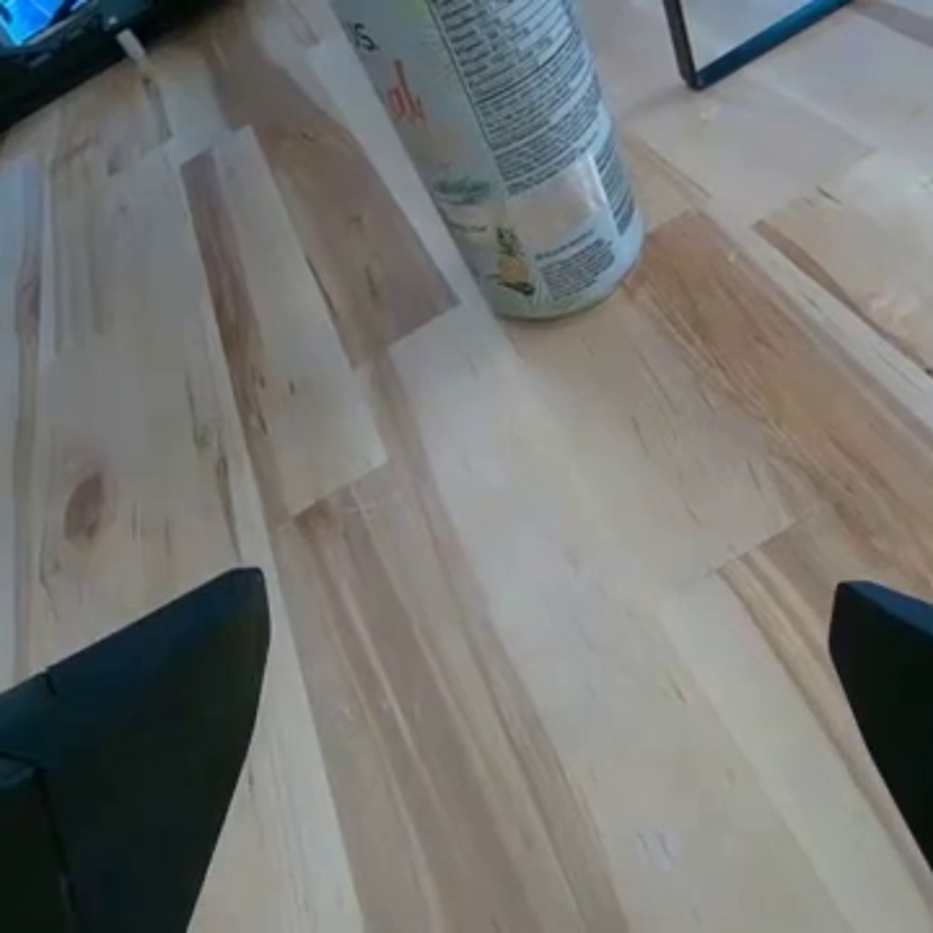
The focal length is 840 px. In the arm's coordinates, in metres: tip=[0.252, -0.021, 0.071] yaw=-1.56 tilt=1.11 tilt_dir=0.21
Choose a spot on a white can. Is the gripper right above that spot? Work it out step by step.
White can: at (478, 63)
Spot straight below the gripper: (698, 809)
Offset right in the image ≈ -0.009 m
Offset up in the image ≈ 0.148 m
Image right, in the arm's axes = (cos(yaw), sin(yaw)) = (cos(-1.56), sin(-1.56)) = (0.011, -1.000)
Image up, in the arm's axes = (-sin(yaw), cos(yaw)) = (1.000, 0.011)
Move = offset right · image right + offset up · image up = -0.009 · (0.011, -1.000) + 0.148 · (1.000, 0.011) = (0.148, 0.011) m
Target = tip + move = (0.252, -0.021) + (0.148, 0.011) = (0.400, -0.010) m
Length of the move = √(0.148² + 0.011²) = 0.148 m
Lined up (within 0.02 m)? 0.148 ≥ 0.02, so no
